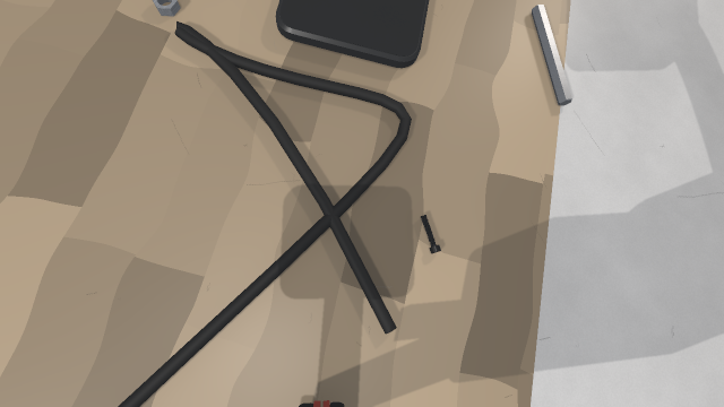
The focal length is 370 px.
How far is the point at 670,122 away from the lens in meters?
0.202

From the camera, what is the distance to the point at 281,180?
0.162 m

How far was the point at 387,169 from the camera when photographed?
170mm

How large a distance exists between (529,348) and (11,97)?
0.801ft

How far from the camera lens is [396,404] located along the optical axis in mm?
145

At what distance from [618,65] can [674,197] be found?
7.8 centimetres

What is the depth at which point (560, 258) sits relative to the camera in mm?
172

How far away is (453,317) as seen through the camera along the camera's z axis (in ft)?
0.516

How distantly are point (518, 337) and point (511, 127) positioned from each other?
0.100 meters

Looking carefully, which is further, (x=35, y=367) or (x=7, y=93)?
(x=7, y=93)

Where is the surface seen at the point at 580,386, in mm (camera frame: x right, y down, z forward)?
(94, 78, 158)

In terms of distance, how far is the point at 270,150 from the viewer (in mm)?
165

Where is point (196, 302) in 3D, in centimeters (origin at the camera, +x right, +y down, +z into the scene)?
(-6.5, 3.9, 14.5)

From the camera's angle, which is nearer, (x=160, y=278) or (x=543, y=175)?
(x=160, y=278)

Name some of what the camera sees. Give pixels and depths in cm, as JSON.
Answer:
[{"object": "bolt", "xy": [430, 235], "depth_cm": 16.2}, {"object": "nut", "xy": [169, 8], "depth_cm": 17.0}]

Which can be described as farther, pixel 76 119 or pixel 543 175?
pixel 543 175

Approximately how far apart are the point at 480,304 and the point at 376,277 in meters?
0.047

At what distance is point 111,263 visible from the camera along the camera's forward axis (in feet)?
0.472
